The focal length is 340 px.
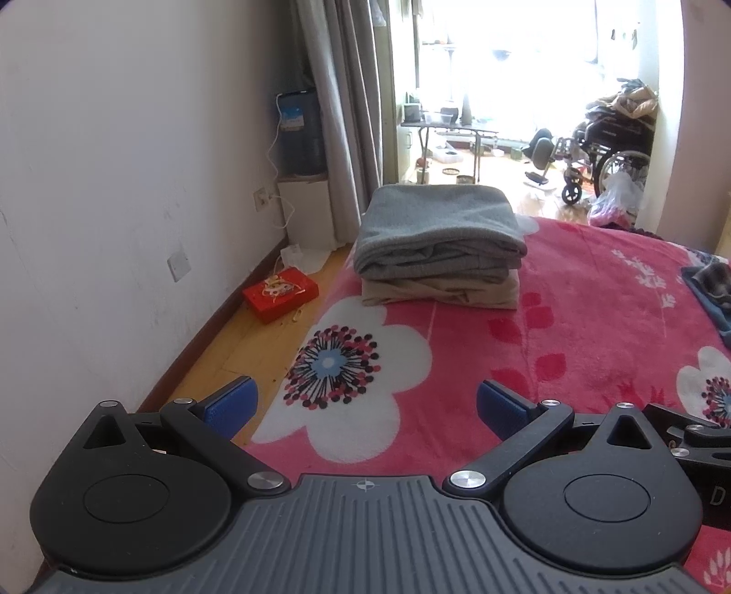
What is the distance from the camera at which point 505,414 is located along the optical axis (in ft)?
0.360

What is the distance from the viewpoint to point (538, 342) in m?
0.402

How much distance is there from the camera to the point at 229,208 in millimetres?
1165

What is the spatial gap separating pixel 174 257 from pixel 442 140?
249.1 centimetres

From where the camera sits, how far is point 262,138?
1.257 m

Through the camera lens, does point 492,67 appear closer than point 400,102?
No

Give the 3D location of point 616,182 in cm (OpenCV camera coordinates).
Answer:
(141.2, -67.0, 147.6)

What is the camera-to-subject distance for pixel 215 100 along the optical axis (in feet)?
3.117

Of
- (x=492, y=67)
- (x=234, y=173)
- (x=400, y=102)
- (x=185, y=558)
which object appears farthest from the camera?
(x=492, y=67)

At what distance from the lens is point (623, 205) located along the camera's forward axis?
56.75 inches

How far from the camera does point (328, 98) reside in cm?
117.1

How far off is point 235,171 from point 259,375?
29.35 inches

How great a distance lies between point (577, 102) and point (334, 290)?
3089 millimetres

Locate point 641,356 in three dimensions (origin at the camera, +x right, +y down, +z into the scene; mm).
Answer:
(379, 76, 356)

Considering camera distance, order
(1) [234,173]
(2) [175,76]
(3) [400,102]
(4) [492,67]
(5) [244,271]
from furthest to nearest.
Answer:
1. (4) [492,67]
2. (3) [400,102]
3. (5) [244,271]
4. (1) [234,173]
5. (2) [175,76]

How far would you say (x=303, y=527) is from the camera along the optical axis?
5.1 centimetres

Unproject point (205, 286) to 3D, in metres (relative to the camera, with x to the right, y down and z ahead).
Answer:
(-0.568, -0.052, 1.115)

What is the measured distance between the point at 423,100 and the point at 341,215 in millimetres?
1048

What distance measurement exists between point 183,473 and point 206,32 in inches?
50.69

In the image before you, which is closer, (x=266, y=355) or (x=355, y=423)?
(x=355, y=423)

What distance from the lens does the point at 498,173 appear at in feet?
7.705

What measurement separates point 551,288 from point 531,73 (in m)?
2.917

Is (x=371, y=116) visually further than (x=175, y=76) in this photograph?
Yes
